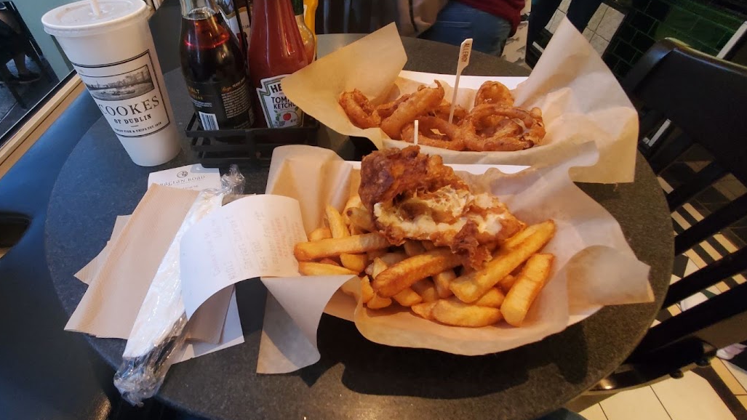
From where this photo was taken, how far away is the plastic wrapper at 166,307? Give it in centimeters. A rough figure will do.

39 centimeters

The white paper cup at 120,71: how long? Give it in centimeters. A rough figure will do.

17 centimeters

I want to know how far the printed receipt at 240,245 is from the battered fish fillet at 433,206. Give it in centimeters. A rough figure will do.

16 centimeters

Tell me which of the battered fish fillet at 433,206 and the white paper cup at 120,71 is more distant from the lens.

the white paper cup

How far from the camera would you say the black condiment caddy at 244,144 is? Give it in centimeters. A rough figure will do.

52 centimeters

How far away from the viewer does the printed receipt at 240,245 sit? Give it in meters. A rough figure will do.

0.37 meters

